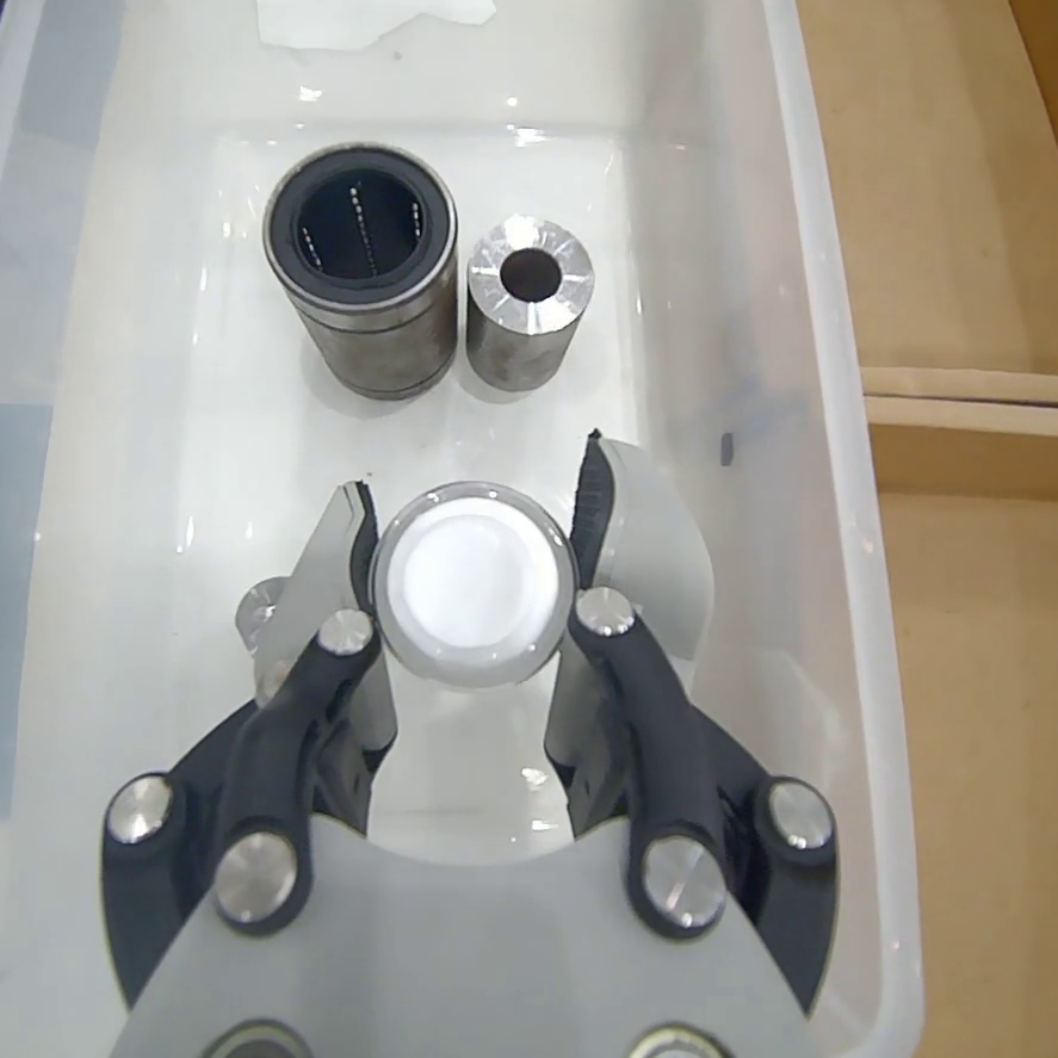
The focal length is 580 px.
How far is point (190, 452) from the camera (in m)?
0.210
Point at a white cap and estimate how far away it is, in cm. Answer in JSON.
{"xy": [464, 589], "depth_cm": 10.2}
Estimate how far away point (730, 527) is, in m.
0.160
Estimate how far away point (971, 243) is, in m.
0.233
